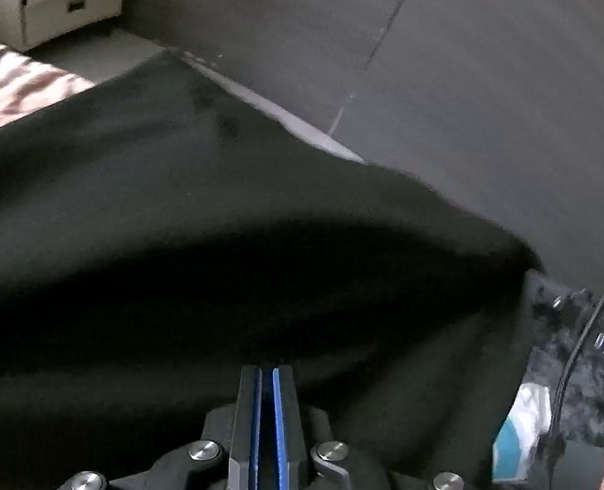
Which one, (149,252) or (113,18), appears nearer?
(149,252)

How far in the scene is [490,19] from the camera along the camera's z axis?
67.6 centimetres

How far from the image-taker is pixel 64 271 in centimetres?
11.4

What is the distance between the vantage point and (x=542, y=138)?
2.618 feet

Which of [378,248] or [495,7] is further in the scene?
[495,7]

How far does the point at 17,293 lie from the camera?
10.6 cm

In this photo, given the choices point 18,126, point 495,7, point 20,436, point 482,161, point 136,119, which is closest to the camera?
point 20,436

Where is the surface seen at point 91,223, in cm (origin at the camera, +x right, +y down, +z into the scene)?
(-8.0, -0.9, 12.6)

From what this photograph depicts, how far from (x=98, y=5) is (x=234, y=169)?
1.231 meters

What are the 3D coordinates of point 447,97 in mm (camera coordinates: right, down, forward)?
(383, -388, 870)

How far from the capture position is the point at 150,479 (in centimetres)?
6.1

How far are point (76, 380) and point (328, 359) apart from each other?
0.333 feet

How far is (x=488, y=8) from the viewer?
661 millimetres

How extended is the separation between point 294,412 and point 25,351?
0.337 ft

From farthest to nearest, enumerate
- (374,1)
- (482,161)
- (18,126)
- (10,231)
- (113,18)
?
(113,18)
(482,161)
(374,1)
(18,126)
(10,231)

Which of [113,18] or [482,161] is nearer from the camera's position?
[482,161]

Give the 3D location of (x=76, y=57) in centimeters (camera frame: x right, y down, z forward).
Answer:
(-70.4, -63.3, 93.7)

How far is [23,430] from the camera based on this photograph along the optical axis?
9.5 centimetres

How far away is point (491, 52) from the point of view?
2.399ft

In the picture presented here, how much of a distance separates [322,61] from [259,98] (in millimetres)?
252

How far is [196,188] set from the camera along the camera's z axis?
0.152 m

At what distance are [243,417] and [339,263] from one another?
9.1cm

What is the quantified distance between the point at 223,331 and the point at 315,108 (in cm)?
105.0
